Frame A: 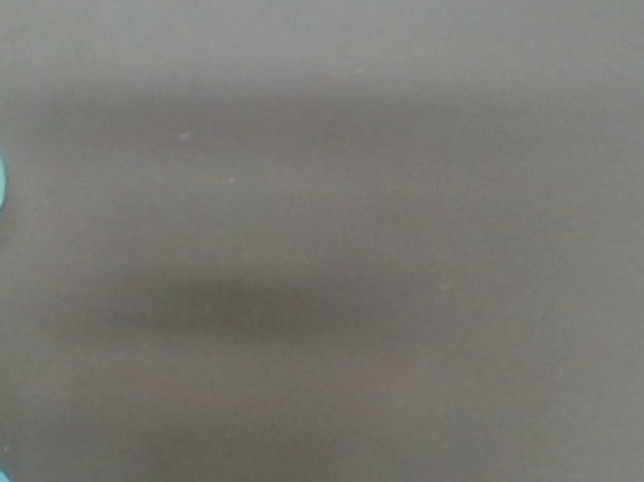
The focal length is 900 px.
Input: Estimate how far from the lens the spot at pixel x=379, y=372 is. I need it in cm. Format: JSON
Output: {"value_cm": 48.4}
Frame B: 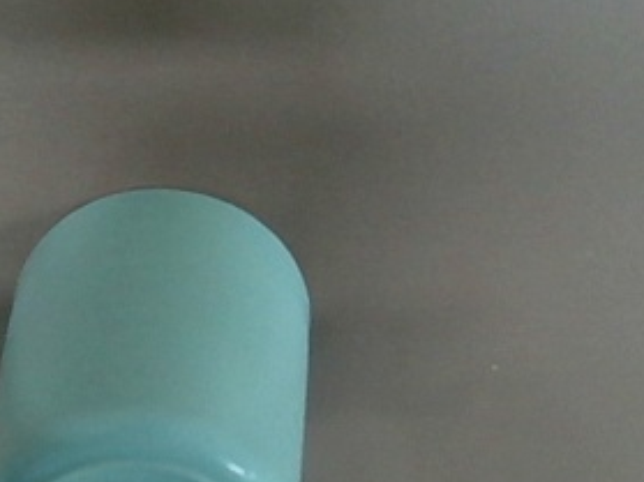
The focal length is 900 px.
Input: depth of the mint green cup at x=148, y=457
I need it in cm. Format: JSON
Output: {"value_cm": 13.9}
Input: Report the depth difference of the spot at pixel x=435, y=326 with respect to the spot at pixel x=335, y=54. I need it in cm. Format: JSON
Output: {"value_cm": 3.2}
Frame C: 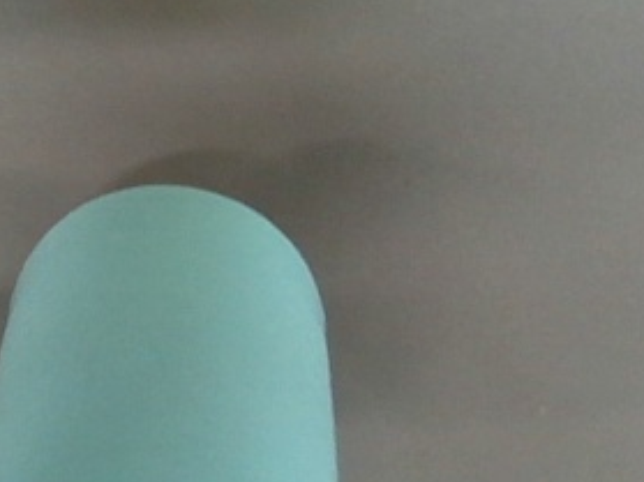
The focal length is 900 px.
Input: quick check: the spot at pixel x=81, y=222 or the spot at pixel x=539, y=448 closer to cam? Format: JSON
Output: {"value": "spot at pixel x=81, y=222"}
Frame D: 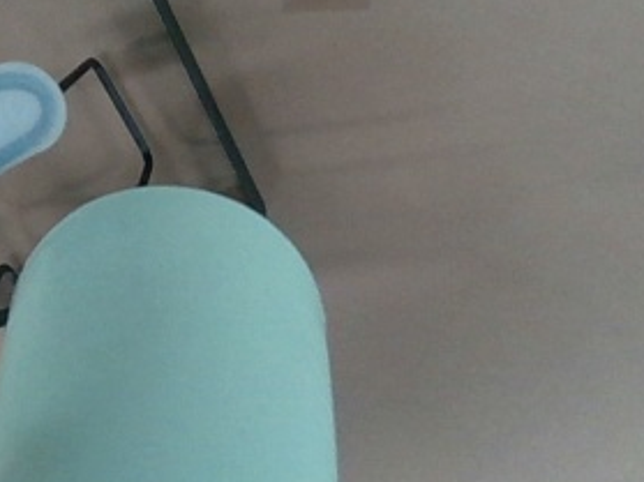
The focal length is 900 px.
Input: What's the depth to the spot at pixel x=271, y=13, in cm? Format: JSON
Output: {"value_cm": 31.2}
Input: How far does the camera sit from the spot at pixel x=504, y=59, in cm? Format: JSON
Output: {"value_cm": 32.3}
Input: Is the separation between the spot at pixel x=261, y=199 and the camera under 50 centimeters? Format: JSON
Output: {"value": true}
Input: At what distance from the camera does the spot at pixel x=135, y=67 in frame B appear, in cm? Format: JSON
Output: {"value_cm": 19.8}
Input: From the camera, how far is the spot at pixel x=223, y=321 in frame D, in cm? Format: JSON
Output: {"value_cm": 15.8}
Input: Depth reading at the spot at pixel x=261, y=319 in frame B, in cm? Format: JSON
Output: {"value_cm": 18.5}
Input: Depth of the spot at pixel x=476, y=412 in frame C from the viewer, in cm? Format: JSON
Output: {"value_cm": 25.2}
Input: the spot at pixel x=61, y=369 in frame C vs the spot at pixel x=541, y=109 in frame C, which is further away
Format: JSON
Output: {"value": "spot at pixel x=541, y=109 in frame C"}
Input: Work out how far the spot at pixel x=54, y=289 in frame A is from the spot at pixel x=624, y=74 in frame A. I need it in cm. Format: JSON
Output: {"value_cm": 30.2}
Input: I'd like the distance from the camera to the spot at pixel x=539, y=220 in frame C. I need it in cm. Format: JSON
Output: {"value_cm": 23.1}
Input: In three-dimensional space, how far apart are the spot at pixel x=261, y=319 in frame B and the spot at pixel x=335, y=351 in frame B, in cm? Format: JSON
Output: {"value_cm": 5.4}
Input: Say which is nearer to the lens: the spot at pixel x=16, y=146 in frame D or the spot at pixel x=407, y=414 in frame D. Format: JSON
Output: {"value": "spot at pixel x=16, y=146 in frame D"}
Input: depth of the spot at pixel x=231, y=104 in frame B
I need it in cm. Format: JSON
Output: {"value_cm": 20.4}
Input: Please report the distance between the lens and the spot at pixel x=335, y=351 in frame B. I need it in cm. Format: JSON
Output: {"value_cm": 23.4}
